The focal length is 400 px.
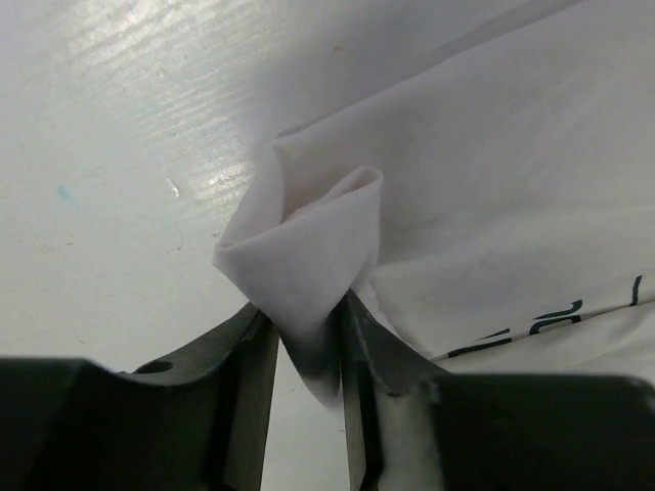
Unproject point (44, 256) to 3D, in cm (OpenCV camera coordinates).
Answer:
(-10.8, 0.3, 15.2)

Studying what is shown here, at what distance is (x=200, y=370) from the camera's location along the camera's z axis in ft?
0.235

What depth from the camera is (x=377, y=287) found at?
0.165 m

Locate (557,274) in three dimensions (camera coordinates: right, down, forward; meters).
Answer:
(0.094, 0.011, 0.161)

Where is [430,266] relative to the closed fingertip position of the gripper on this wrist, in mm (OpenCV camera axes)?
(47, -10, 9)

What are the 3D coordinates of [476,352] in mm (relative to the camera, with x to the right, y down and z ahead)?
(72, 50, 192)

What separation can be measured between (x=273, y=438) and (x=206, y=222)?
16.0cm

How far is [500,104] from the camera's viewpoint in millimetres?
120

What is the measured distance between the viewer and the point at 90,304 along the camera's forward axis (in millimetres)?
169

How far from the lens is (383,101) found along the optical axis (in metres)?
0.120

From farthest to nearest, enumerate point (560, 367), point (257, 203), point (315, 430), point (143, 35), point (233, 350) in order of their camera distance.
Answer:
point (315, 430)
point (560, 367)
point (257, 203)
point (143, 35)
point (233, 350)

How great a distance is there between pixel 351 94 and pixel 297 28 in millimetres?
23

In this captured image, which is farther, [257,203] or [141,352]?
[141,352]

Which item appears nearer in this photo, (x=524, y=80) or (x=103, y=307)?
(x=524, y=80)

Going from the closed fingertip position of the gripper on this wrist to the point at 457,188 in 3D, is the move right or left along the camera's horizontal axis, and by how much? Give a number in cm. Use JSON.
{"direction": "right", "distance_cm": 5.1}

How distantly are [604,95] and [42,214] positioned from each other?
0.617 feet

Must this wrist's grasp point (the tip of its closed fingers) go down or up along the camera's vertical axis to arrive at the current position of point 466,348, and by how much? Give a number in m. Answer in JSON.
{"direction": "down", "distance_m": 0.030}

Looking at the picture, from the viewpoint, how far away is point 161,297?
0.549ft

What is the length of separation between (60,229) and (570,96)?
0.578 ft

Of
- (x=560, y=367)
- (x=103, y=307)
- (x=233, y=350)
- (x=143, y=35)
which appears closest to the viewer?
(x=233, y=350)

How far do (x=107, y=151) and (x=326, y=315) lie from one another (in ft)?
0.289

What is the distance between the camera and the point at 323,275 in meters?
0.128

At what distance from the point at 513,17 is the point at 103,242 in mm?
153

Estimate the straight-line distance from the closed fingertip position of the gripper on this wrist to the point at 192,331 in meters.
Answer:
0.066

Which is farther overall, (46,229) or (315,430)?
(315,430)

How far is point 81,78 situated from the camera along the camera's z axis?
114 millimetres

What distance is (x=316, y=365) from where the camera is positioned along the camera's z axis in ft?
0.461
